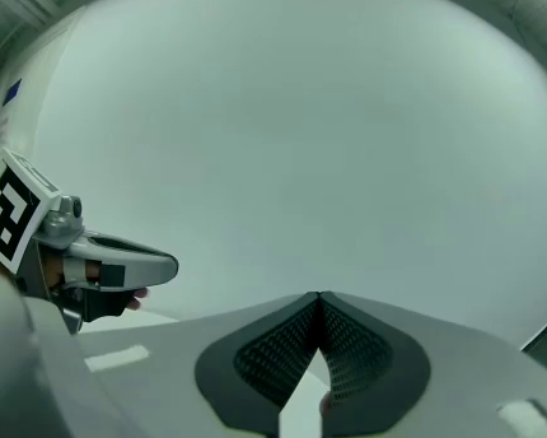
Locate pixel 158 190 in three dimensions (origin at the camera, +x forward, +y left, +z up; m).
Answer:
(0.507, 0.314, 0.071)

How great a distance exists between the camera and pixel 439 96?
0.42m

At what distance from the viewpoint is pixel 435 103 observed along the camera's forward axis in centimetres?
42.1

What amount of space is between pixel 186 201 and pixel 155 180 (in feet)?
0.37

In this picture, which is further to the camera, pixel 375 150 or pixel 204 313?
pixel 204 313

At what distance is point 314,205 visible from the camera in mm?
475

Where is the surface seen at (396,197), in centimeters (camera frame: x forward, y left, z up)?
(45.5, -33.3, 5.5)

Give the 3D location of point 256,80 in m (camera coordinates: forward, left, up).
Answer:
(0.473, 0.065, 0.380)

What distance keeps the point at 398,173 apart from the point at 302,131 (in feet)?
0.97

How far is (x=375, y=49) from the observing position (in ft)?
1.41

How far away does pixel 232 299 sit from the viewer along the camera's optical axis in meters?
0.50

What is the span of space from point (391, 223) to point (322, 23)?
68.8cm

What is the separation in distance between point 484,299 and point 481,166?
20.70 inches

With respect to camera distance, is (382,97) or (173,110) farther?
(173,110)

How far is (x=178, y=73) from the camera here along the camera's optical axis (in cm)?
49.2

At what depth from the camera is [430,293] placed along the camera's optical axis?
0.46 meters

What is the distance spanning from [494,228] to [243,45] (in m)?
1.08

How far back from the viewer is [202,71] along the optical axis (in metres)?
0.48

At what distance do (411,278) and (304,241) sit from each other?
1.120ft

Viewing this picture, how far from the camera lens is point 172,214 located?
506 mm
